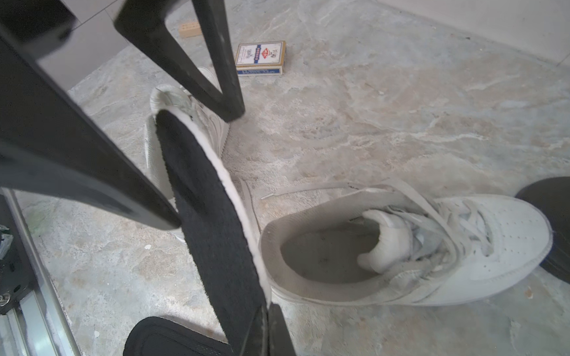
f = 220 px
more distant: the white shoe at (404, 252) or the card box at (259, 57) - The card box.
depth order the surface at (279, 54) vs the surface at (224, 70) - farther - The surface at (279, 54).
sensor-to-surface at (94, 75) distance - 0.477 m.
range to the surface at (11, 303) - 0.261 m.
